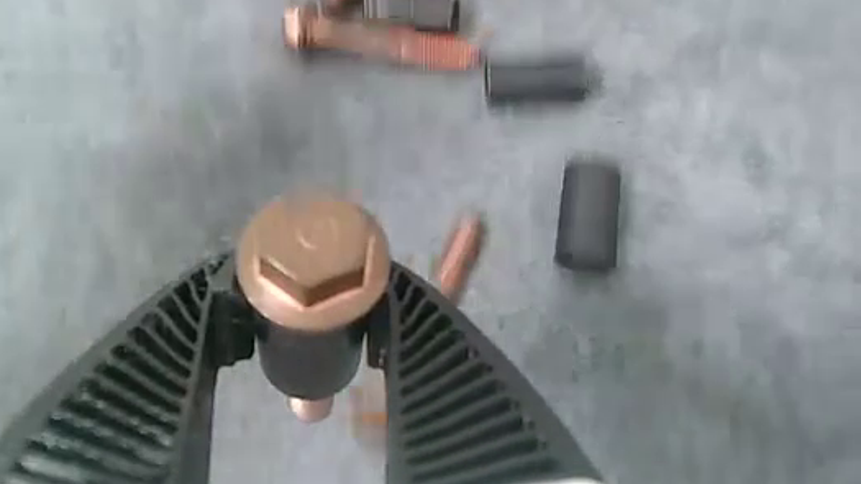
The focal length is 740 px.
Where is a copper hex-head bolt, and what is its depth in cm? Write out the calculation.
Pixel: (309, 27)
Opposite edges: (284, 24), (480, 53)
Span in pixels = sqrt((480 - 284)^2 + (53 - 24)^2) = 198 px
True span: about 7.8 cm
Distance from the camera = focal length * true span / span in pixels = 740 * 7.8 / 198 = 29.2 cm
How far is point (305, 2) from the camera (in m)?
0.319
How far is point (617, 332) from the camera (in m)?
0.230
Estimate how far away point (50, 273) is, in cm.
27.6
